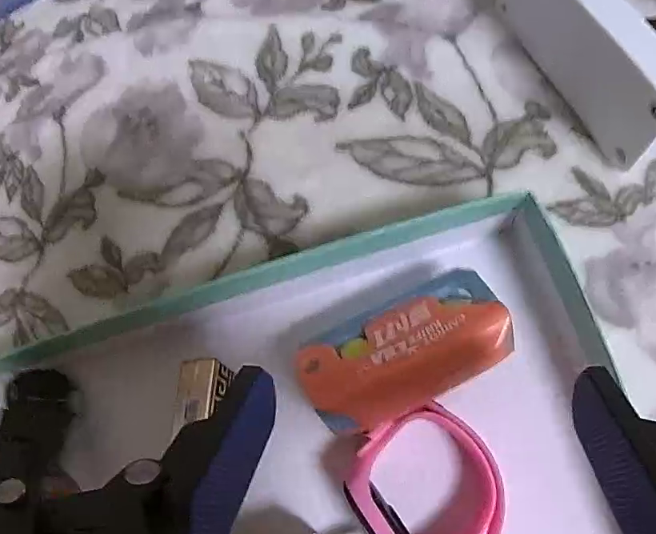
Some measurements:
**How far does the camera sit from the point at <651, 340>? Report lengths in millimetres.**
roughly 163mm

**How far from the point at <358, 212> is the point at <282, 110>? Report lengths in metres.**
roughly 0.063m

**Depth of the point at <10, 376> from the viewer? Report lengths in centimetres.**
roughly 18.5cm

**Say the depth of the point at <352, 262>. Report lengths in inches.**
roughly 6.9in

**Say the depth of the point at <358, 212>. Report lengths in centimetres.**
roughly 19.7cm

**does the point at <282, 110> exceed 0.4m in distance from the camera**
no

